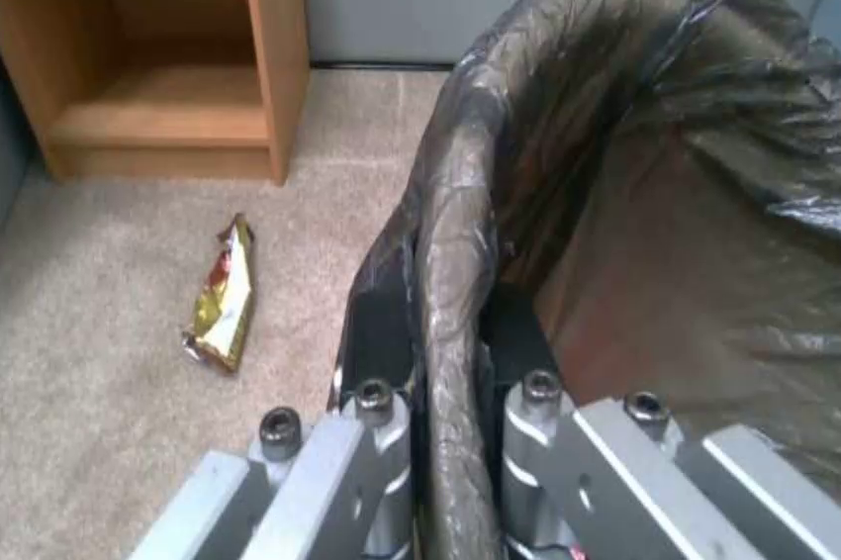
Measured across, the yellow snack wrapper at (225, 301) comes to 7 centimeters.
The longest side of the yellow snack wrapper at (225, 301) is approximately 18 centimeters.
